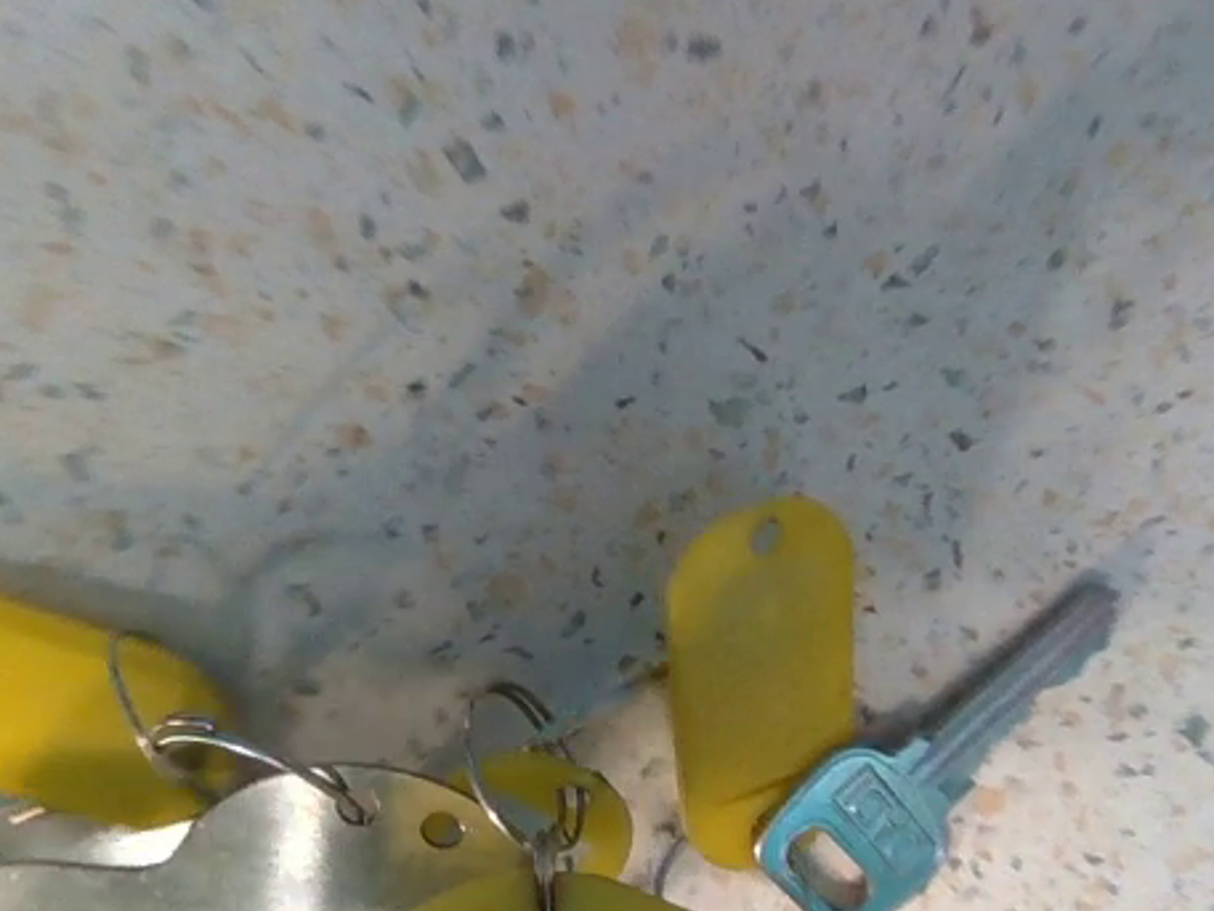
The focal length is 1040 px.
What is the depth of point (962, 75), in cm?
11.4
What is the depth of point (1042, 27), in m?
0.11
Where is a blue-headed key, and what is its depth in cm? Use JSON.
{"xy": [867, 814], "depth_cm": 12.4}
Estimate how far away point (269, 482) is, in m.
0.12
